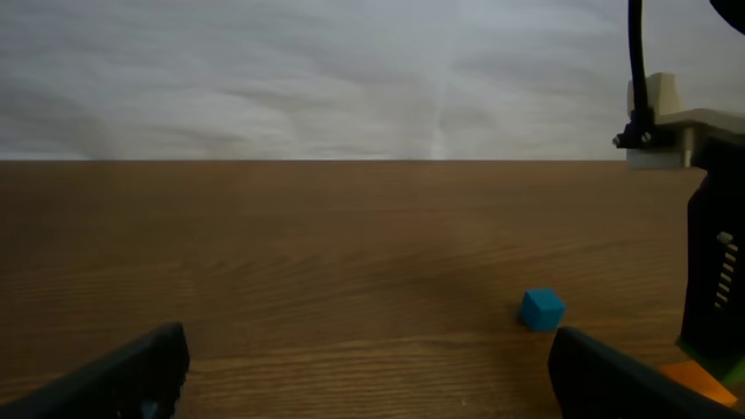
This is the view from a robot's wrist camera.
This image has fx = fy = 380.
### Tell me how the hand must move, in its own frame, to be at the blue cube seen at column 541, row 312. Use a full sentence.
In the end effector's own frame, reaching the blue cube seen at column 541, row 312 takes a move of 14.5 cm to the right, 15.5 cm down and 19.6 cm forward.

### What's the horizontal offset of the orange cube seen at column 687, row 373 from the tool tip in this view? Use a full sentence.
The sideways correction needed to align the end effector with the orange cube seen at column 687, row 373 is 19.4 cm to the right.

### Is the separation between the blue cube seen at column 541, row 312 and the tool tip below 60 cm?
yes

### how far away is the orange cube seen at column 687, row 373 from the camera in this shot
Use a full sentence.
The depth of the orange cube seen at column 687, row 373 is 23.2 cm.

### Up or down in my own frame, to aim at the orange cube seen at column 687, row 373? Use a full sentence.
For pointing at the orange cube seen at column 687, row 373, the required shift in the wrist image is down.

